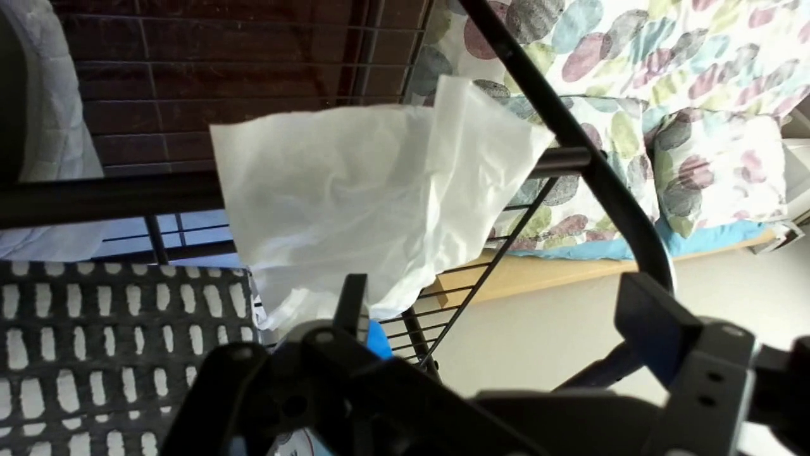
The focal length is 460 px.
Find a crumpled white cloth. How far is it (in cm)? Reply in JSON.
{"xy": [354, 183], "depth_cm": 16.8}
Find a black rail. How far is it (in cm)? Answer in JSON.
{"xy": [114, 197], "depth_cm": 15.0}
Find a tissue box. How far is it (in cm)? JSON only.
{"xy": [114, 355], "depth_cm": 15.7}
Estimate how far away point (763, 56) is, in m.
1.488
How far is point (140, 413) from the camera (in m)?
0.152
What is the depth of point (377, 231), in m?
0.183
